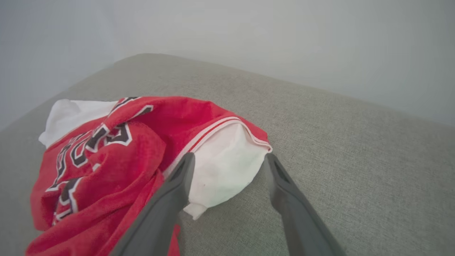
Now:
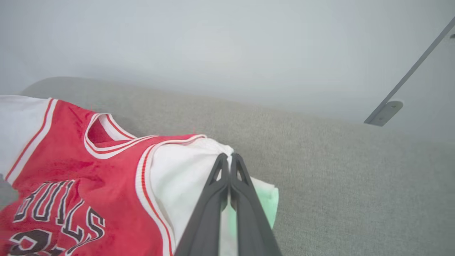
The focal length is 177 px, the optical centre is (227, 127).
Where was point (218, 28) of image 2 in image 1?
[363, 16]
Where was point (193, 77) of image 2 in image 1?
[300, 74]
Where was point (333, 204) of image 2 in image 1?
out of view
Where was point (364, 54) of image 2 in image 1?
out of view
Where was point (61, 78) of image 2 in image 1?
[165, 54]
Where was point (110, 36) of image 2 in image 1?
[225, 20]
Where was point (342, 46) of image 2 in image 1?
out of view
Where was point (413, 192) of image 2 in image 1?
out of view
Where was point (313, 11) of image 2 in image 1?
out of view
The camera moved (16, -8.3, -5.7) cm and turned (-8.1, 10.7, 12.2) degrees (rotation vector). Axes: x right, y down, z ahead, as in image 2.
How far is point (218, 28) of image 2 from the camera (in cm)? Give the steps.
In image 1: (363, 16)
Lens distortion: too large to triangulate
Estimated depth ≈ 37.7 cm
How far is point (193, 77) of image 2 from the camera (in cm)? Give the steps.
In image 1: (300, 74)
Lens distortion: small
With the camera's turn undone = (300, 74) rotated by (8.1, -10.7, -12.2) degrees = (252, 38)
Parallax in x = 252 - 193 = 59 px
Pixels from centre = 252 - 227 = 25 px
Depth = (focal length · move right - pixels from centre · move ahead) / parallax = (177 · 16 - 25 · (-5.7)) / 59 = (2832 - (-142.5)) / 59 = 2974.5 / 59 = 50.4 cm
